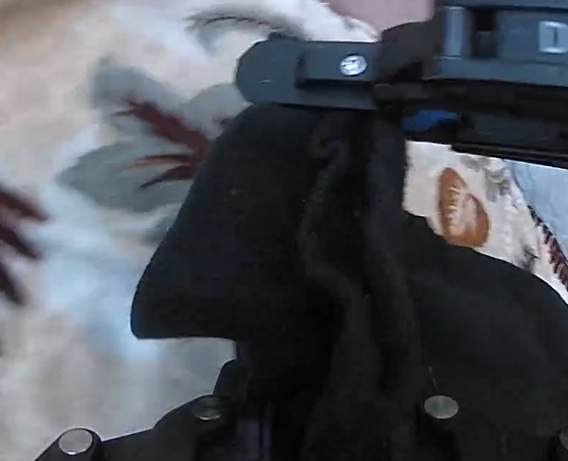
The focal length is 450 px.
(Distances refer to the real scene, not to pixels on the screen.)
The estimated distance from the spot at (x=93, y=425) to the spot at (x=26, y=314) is 41 mm.
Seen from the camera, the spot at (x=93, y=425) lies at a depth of 125 mm.
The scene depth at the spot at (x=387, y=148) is 105 mm.
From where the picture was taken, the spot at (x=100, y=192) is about 172 mm away.
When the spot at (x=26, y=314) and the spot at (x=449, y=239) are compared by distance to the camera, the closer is the spot at (x=26, y=314).
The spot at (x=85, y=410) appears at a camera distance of 125 mm.
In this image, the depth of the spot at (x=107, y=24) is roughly 220 mm.
